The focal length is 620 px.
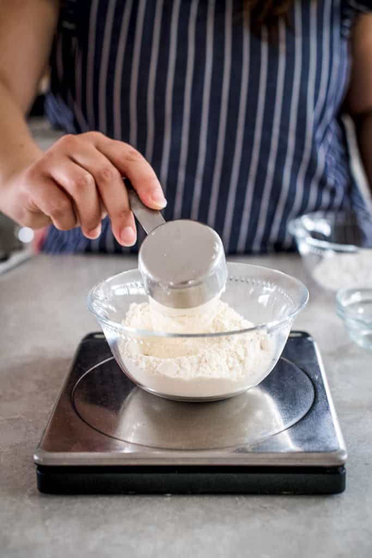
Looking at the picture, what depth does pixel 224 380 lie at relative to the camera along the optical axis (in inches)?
22.8

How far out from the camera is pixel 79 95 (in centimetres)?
120

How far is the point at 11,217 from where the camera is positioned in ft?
2.96

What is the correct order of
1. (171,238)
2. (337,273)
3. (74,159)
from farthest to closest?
(337,273) → (74,159) → (171,238)

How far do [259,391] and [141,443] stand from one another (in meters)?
0.15

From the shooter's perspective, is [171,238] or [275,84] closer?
[171,238]

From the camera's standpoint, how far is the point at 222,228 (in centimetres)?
124

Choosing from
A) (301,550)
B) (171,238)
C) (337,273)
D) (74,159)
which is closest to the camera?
(301,550)

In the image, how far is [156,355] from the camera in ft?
1.98

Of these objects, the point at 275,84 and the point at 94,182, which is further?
the point at 275,84

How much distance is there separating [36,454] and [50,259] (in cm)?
74

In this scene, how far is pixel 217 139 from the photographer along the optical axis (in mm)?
1184

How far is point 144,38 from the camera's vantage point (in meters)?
1.14

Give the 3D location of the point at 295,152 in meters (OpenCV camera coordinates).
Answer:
(0.21, -0.25, 1.20)

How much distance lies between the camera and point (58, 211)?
2.43 feet

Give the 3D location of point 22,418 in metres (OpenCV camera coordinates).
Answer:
(-0.17, 0.15, 0.65)

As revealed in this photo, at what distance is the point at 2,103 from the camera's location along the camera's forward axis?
0.98 metres

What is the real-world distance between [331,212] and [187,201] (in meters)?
0.28

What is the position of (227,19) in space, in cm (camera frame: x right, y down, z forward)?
(8, -47, 113)

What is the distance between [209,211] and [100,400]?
0.67 meters

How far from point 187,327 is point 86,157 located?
240mm

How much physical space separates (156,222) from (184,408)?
0.64 feet
